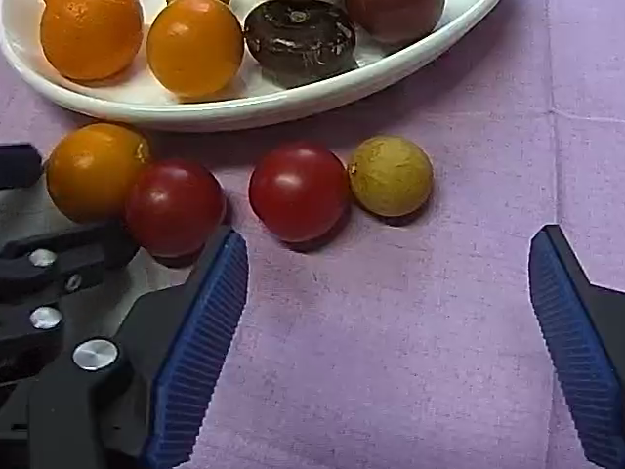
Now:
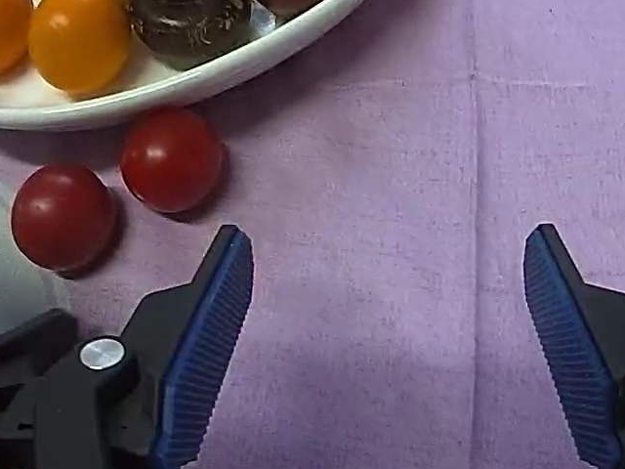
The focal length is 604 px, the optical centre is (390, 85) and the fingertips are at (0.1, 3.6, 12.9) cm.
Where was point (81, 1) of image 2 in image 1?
[201, 14]
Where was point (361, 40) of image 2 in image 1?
[452, 75]
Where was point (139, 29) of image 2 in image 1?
[253, 46]
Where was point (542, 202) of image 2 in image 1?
[611, 219]
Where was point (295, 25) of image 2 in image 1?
[400, 57]
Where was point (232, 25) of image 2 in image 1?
[342, 51]
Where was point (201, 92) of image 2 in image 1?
[311, 107]
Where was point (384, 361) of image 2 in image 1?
[472, 347]
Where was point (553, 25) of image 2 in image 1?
[619, 71]
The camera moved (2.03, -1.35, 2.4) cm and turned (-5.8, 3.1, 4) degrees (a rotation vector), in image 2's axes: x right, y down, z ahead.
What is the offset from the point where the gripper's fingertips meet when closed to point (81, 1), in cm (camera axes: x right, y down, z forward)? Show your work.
Same point in image 1: (201, 14)
Lens distortion: too large to triangulate
Depth ≈ 17.6 cm
Right of the camera ≈ -10.0 cm
Down from the camera ≈ -2.7 cm
From the fingertips = (right, down, depth) - fingertips = (-10.0, -2.7, 17.6) - (0.1, 3.6, 12.9) = (-10.1, -6.3, 4.7) cm
Would the fingertips close on that exact spot? no
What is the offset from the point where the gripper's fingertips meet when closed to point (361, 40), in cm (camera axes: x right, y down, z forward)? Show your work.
Same point in image 1: (452, 75)
Lens distortion: small
With the camera's turn undone = (452, 75) rotated by (5.8, -3.1, -4) degrees = (416, 11)
Shift in x = 416 - 361 = 55 px
Pixels from centre = 416 - 390 = 26 px
Depth = (focal length * move right - pixels from centre * move ahead) / shift = (604 * 2.03 - 26 * 2.4) / 55 = (1226.12 - 62.4) / 55 = 1163.72 / 55 = 21.2 cm
Right of the camera = (x - centre x) * depth / focal length = (361 - 390) * 21.2 / 604 = -1.0 cm
Down from the camera = (y - centre y) * depth / focal length = (40 - 85) * 21.2 / 604 = -1.6 cm
From the fingertips = (right, down, depth) - fingertips = (-1.0, -1.6, 21.2) - (0.1, 3.6, 12.9) = (-1.1, -5.2, 8.3) cm
Would the fingertips close on that exact spot? no
